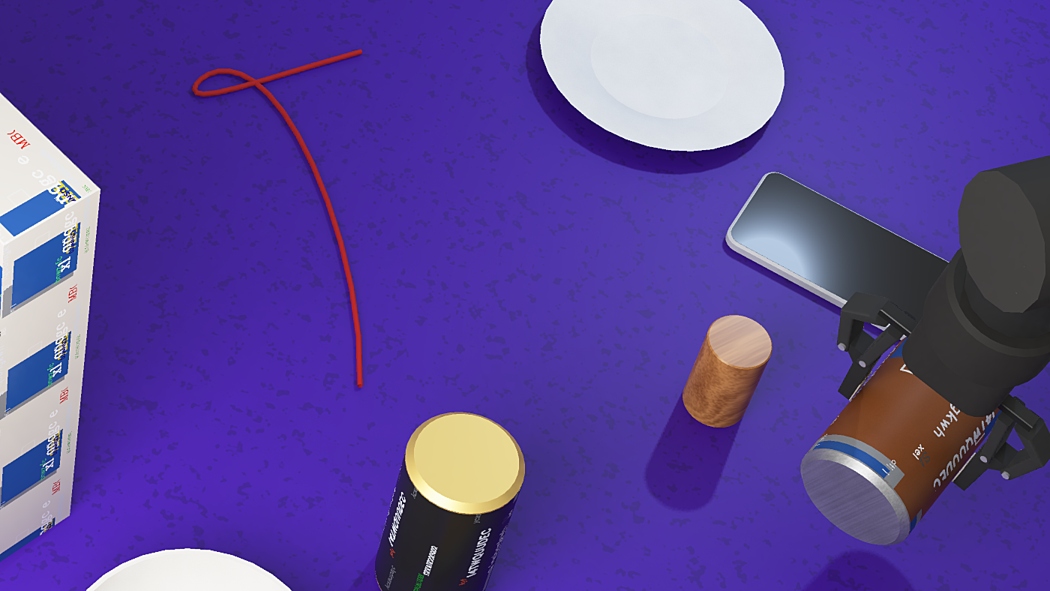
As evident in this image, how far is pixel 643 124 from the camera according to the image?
1.68 metres

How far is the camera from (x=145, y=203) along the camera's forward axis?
157.3 cm

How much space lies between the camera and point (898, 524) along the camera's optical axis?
4.629ft

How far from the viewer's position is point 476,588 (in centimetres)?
141.2

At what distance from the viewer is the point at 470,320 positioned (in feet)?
5.14

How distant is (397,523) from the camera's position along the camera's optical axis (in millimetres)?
1377

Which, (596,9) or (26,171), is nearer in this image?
(26,171)

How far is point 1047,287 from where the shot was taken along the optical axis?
119.6cm

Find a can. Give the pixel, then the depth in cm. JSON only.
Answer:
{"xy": [450, 505], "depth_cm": 133.5}

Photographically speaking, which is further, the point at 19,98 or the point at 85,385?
the point at 19,98

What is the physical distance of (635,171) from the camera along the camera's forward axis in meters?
1.67

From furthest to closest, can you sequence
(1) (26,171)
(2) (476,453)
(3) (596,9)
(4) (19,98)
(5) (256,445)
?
(3) (596,9)
(4) (19,98)
(5) (256,445)
(2) (476,453)
(1) (26,171)

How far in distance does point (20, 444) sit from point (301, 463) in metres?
0.21

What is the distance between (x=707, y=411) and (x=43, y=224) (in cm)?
50.7

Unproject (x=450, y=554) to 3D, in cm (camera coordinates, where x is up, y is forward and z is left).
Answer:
(-14.2, 136.8, 4.1)

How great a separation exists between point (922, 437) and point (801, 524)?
133 millimetres

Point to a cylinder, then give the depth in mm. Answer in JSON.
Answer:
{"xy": [727, 370], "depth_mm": 1507}

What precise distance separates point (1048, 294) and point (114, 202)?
2.072 feet

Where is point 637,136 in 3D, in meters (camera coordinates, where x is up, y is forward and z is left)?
(0.106, 1.671, -0.075)
